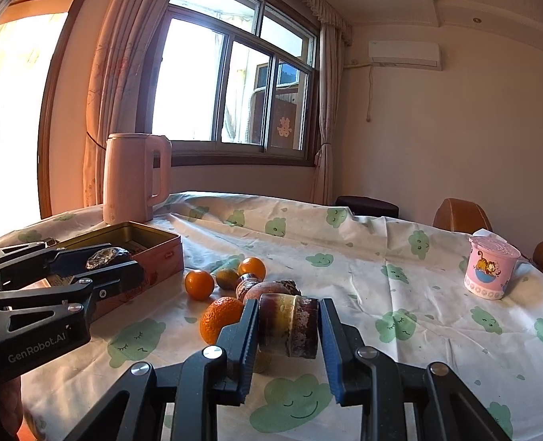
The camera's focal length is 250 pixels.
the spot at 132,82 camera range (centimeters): 91
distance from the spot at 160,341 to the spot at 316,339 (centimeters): 16
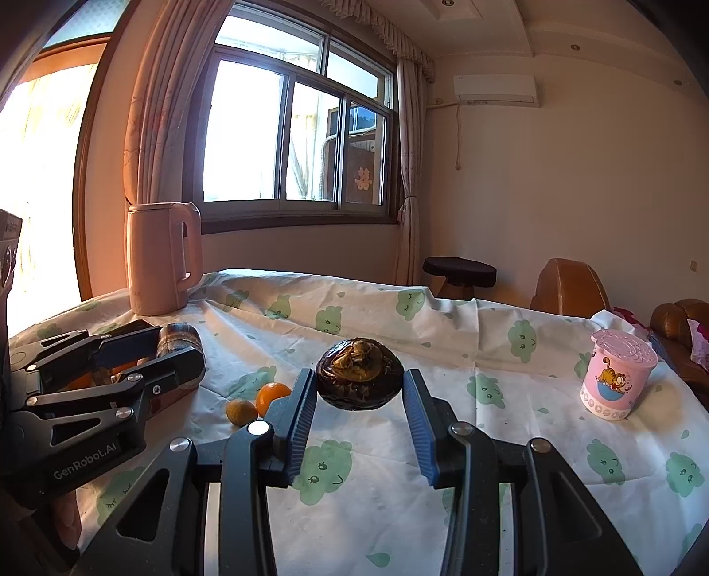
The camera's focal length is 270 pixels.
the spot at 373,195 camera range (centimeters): 222
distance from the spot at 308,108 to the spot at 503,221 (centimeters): 180
